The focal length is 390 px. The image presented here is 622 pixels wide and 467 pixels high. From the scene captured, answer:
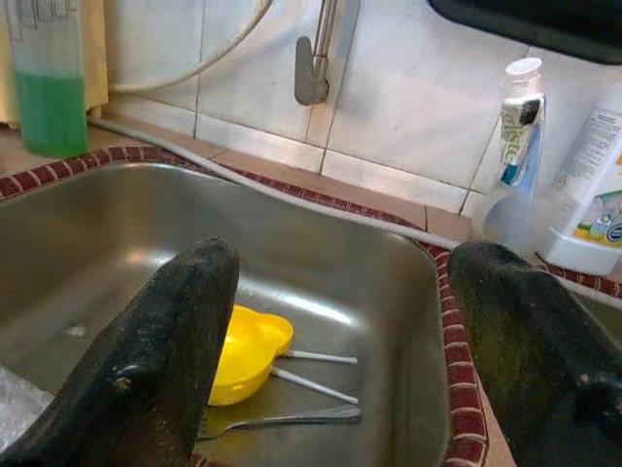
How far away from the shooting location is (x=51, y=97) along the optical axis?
1.247ft

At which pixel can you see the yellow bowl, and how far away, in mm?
(248,356), 403 mm

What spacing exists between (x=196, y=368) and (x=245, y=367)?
339 millimetres

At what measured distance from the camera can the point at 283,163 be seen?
541mm

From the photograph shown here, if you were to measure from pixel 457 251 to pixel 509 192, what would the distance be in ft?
1.07

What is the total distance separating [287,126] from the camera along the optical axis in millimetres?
521

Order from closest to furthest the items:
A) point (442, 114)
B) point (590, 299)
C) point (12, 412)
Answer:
point (12, 412), point (590, 299), point (442, 114)

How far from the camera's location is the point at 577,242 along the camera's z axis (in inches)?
16.07

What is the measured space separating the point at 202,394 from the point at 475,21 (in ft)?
1.51

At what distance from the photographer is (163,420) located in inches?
2.39

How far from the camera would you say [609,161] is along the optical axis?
0.38 m

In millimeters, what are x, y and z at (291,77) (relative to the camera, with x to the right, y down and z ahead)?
(-25, -193, 493)

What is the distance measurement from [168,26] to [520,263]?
551 mm

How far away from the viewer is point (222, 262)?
88 millimetres

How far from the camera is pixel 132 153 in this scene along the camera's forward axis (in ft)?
1.56

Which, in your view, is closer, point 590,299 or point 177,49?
point 590,299

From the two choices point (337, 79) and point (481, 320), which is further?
point (337, 79)

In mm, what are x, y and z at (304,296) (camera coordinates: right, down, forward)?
(-8, 85, 499)
